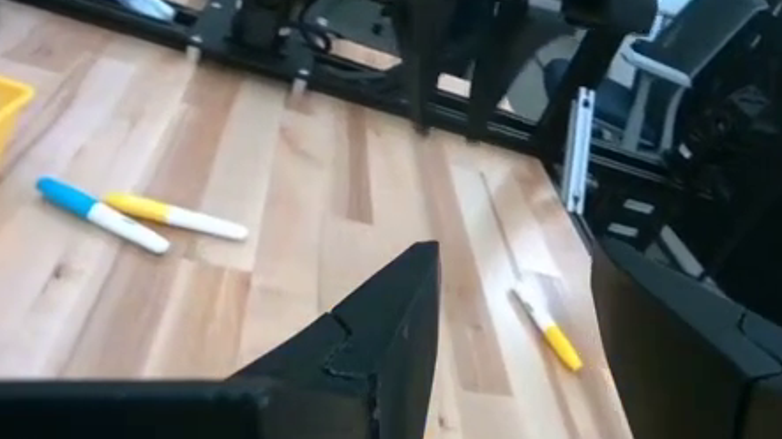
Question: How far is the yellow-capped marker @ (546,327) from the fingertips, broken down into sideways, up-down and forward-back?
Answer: 4.9 centimetres right; 21.4 centimetres down; 28.3 centimetres forward

